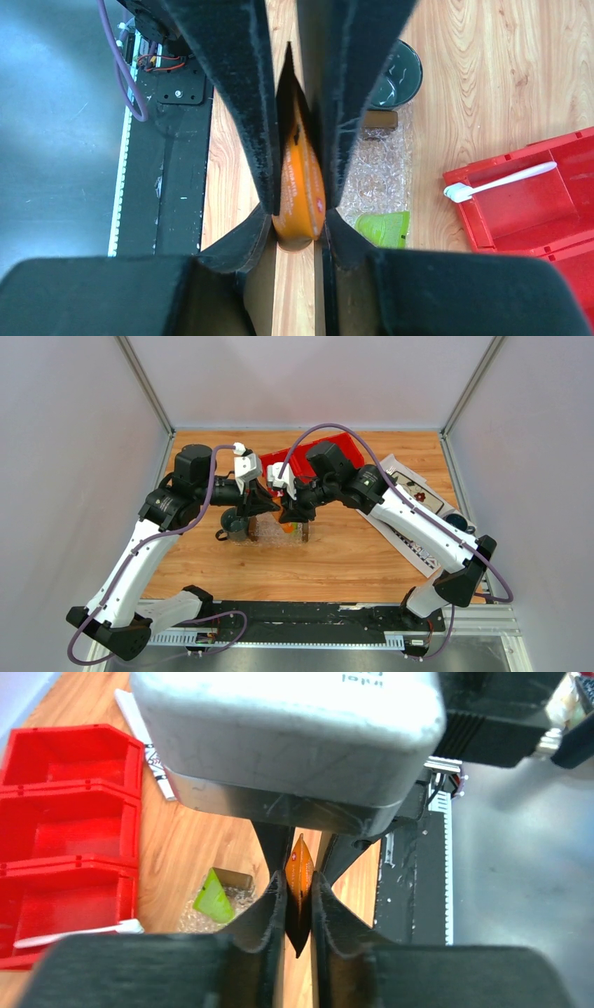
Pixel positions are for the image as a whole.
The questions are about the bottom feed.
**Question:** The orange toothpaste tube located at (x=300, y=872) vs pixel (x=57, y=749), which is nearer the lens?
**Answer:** orange toothpaste tube located at (x=300, y=872)

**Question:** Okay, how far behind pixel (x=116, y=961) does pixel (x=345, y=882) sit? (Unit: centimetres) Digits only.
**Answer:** 47.3

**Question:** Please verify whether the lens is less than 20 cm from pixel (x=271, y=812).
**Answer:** yes

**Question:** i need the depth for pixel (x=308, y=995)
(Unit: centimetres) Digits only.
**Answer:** 43.3

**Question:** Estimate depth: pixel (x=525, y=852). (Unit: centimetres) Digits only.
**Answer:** 56.3

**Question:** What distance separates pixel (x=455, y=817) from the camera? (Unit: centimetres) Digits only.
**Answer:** 57.8

